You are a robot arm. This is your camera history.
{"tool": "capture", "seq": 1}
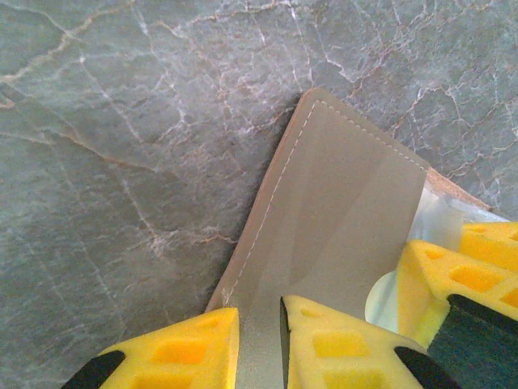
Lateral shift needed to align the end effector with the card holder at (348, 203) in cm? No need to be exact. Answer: right by 3
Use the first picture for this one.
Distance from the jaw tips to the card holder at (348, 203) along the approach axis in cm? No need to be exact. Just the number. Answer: 3
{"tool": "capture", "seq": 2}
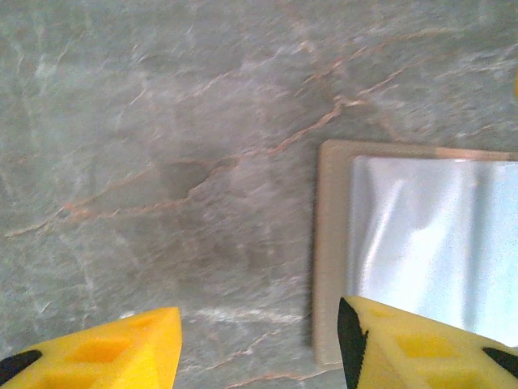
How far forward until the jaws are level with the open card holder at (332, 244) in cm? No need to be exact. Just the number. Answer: 6
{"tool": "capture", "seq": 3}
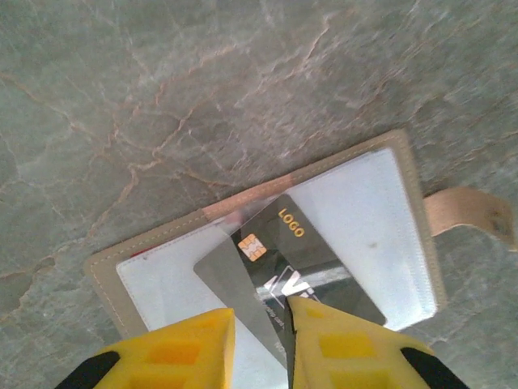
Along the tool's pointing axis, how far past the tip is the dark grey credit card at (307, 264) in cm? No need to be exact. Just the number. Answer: 5
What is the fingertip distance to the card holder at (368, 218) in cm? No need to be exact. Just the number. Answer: 9
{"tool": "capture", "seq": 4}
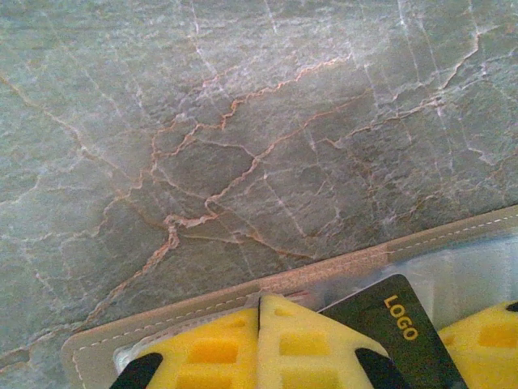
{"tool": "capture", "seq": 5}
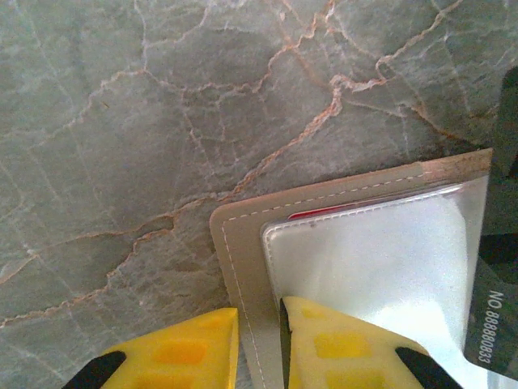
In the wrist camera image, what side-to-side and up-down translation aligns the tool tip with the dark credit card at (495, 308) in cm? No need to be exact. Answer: right by 7; up by 1
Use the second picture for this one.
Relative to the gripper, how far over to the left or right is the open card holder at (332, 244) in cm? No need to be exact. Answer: right by 3
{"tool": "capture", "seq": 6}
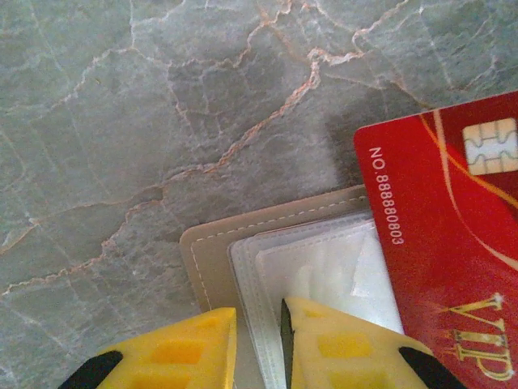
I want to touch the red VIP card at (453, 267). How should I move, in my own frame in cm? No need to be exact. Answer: right by 5; up by 2; back by 1
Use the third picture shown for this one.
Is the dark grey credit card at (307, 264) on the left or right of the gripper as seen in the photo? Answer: right
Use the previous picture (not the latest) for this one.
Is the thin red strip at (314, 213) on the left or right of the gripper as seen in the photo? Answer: right
